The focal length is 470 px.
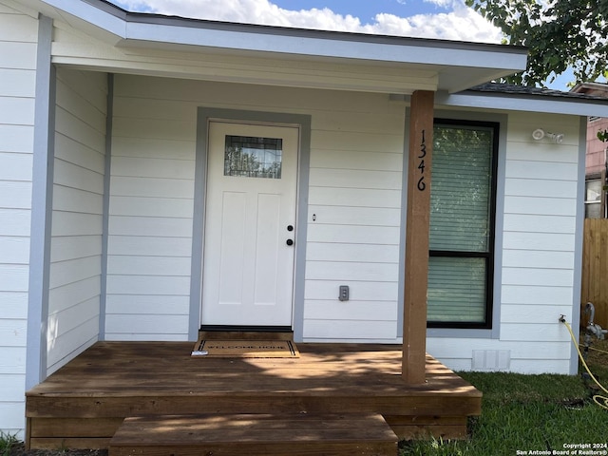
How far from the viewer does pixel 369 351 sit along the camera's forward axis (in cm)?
366

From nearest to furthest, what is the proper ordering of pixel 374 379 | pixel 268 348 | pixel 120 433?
pixel 120 433 → pixel 374 379 → pixel 268 348

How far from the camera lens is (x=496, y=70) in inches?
111

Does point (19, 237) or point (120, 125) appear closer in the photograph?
point (19, 237)

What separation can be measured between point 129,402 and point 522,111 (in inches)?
146

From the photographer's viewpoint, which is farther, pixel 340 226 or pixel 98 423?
pixel 340 226

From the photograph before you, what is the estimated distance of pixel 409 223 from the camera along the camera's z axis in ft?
9.75

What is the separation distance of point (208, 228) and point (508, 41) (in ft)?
23.1

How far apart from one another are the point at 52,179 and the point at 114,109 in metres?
1.13

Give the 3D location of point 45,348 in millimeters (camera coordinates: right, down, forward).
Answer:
(-1525, 708, 2756)

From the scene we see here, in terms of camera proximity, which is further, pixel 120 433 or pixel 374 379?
pixel 374 379

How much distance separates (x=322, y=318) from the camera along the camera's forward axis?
153 inches

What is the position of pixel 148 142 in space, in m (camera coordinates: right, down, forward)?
(-1.24, -0.68, 3.75)

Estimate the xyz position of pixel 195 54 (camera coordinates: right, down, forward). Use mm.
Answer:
(-644, -1026, 2768)

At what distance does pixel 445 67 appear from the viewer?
283 centimetres

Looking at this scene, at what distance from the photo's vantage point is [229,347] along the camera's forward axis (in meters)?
3.62

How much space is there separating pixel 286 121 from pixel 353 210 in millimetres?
928

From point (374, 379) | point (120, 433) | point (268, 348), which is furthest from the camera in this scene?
point (268, 348)

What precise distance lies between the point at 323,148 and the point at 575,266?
2.45 metres

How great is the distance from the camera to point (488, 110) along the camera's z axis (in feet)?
13.1

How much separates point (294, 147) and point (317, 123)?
0.28 meters

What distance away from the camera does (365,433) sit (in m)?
2.47

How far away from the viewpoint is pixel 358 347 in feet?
12.4
